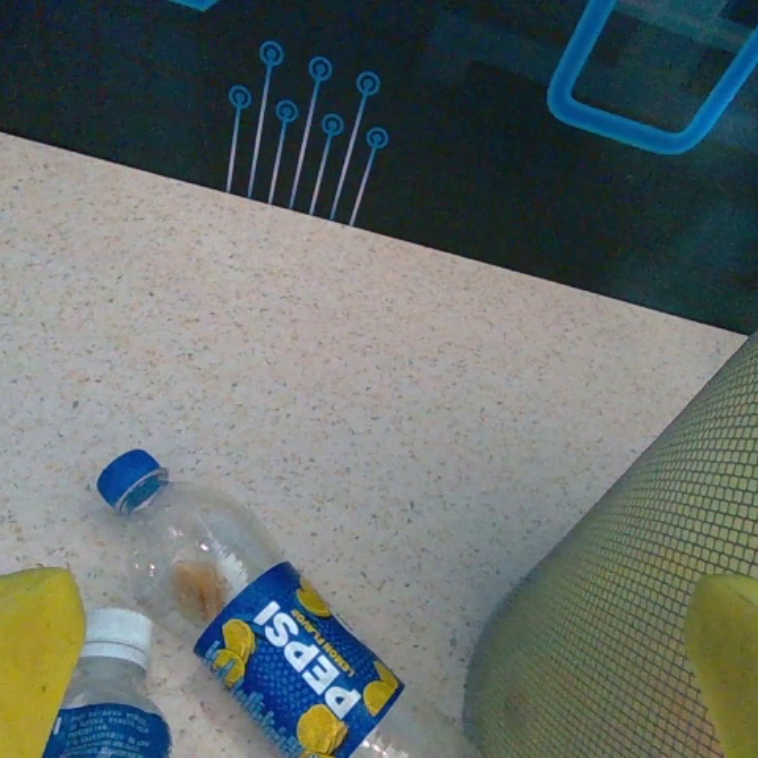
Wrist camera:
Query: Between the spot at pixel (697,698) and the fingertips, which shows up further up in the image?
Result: In the image, the fingertips appear further up.
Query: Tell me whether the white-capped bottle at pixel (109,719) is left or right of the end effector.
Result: Left!
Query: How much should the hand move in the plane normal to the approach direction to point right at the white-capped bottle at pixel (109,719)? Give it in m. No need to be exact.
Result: Aligning the claw with the white-capped bottle at pixel (109,719) in the end effector's frame takes 0.10 m left and 0.14 m down.
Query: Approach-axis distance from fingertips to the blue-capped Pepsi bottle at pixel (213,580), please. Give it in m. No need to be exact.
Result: 0.13 m more.
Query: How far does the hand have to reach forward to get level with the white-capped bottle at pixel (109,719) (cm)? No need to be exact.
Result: 7 cm or so.
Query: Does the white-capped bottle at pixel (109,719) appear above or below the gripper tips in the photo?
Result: In the photo, the white-capped bottle at pixel (109,719) is below the gripper tips.
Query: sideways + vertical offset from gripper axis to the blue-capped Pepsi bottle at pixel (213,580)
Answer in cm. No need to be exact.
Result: To center the blue-capped Pepsi bottle at pixel (213,580) on the tool axis, the gripper moves 7 cm left and 13 cm down.
